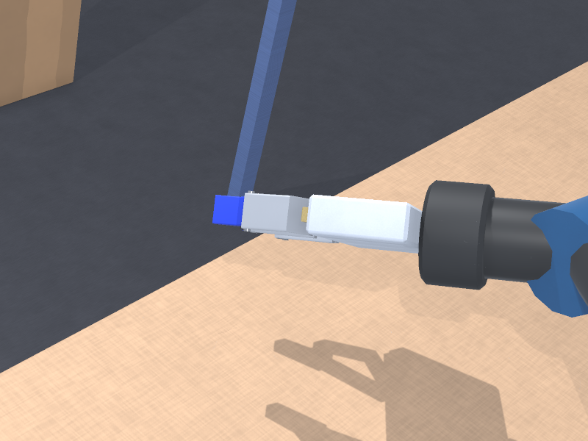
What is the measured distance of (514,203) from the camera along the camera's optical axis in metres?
0.709

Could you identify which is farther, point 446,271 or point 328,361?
point 328,361

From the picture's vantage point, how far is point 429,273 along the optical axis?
0.712m

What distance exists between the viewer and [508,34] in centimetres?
338.3

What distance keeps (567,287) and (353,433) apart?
182 mm

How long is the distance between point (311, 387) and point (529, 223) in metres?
0.202

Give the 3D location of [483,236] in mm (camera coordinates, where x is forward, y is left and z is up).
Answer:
(695, -118, -10)

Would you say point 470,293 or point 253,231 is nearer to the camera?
point 253,231

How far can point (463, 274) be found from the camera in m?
0.705

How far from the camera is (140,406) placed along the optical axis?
2.439ft

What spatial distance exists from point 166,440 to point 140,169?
1766 mm

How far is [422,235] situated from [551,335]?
240 mm

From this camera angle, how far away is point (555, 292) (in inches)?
27.35

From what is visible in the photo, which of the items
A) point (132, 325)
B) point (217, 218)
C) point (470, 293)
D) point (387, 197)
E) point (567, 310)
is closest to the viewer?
point (567, 310)

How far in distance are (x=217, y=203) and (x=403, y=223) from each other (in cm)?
13.9

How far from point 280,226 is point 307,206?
23 mm

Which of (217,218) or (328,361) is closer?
(217,218)

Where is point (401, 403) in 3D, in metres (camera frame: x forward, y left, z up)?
(0.796, -0.077, -0.131)

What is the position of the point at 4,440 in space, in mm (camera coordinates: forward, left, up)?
(698, 181, -138)

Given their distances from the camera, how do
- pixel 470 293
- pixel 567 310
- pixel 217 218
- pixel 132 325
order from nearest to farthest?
pixel 567 310
pixel 217 218
pixel 132 325
pixel 470 293

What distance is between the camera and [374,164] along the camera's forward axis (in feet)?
8.742

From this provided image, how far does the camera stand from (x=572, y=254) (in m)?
0.676

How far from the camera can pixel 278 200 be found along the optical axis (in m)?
0.705
